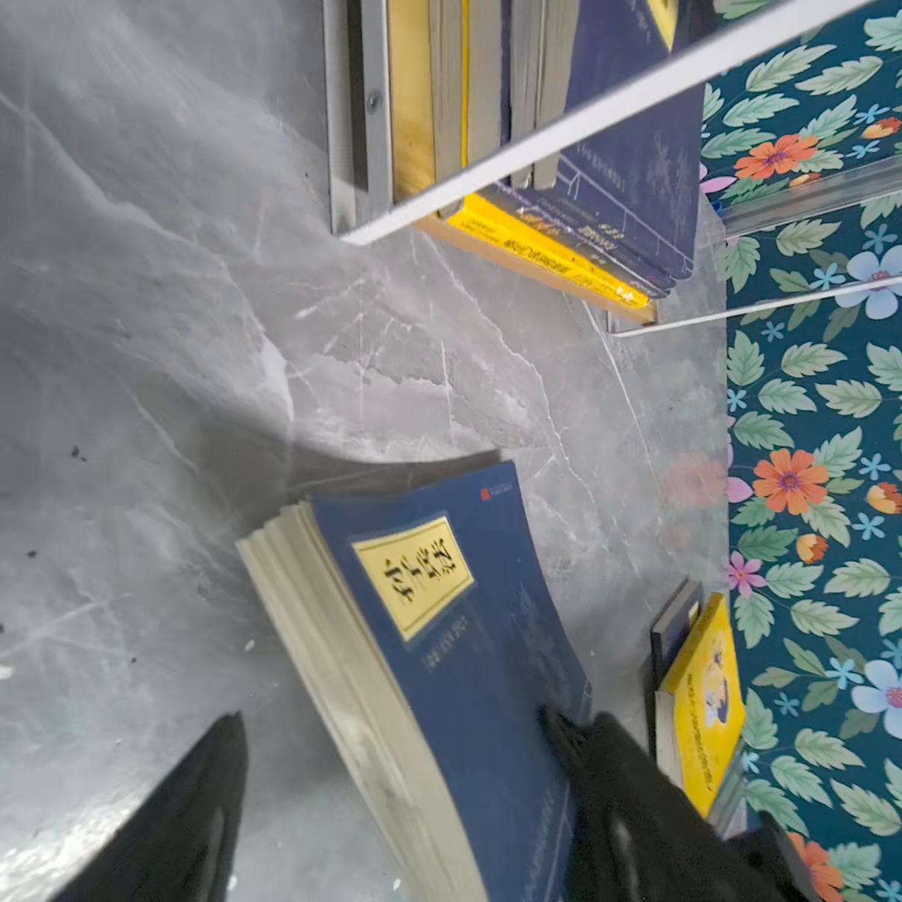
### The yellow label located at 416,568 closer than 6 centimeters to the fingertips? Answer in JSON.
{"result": false}

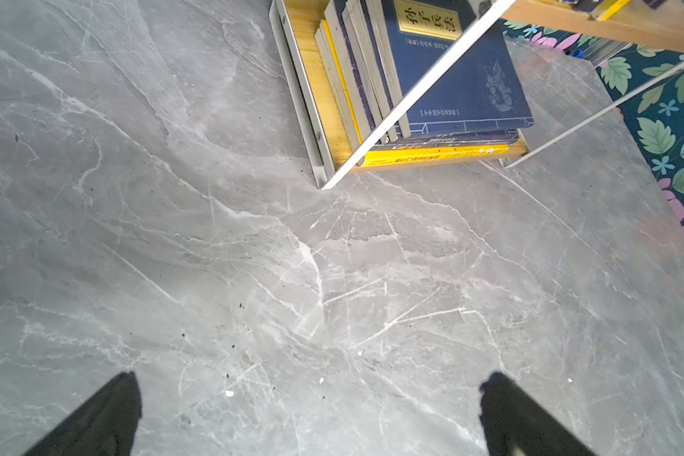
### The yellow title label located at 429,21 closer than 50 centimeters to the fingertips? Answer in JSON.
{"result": true}

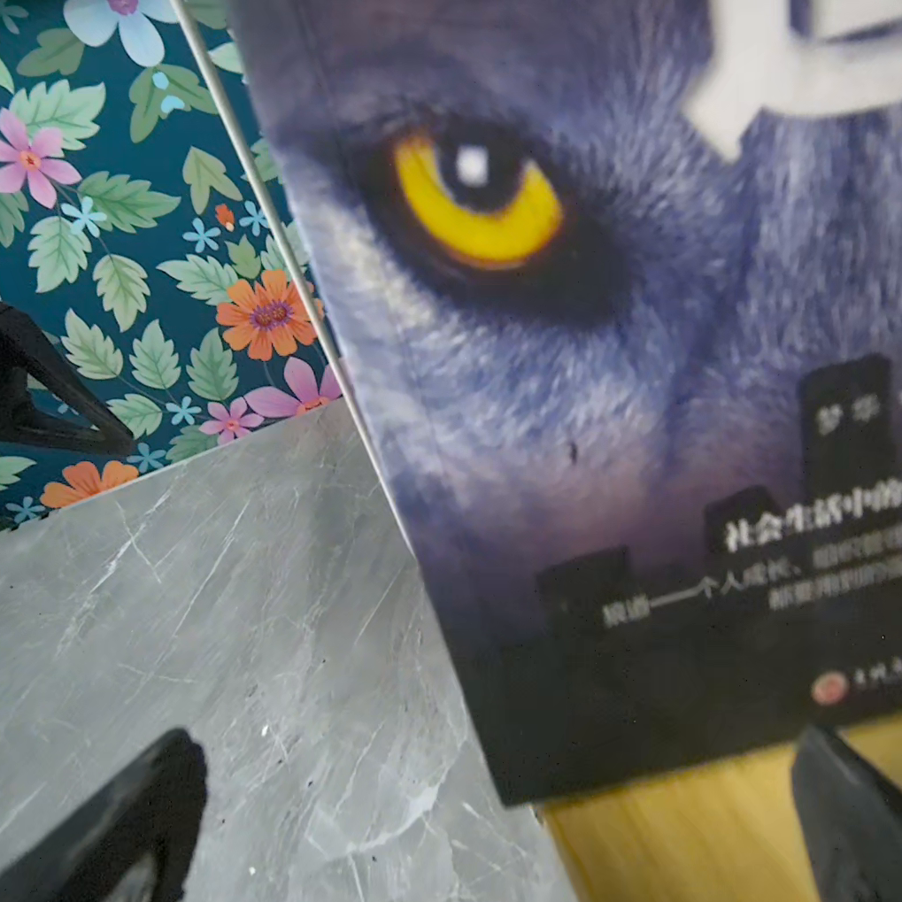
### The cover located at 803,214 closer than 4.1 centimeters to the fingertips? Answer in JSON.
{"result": false}

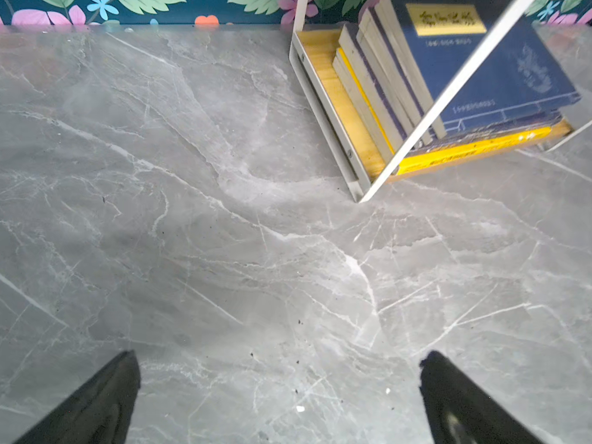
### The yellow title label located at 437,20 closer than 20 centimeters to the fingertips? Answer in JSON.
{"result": false}

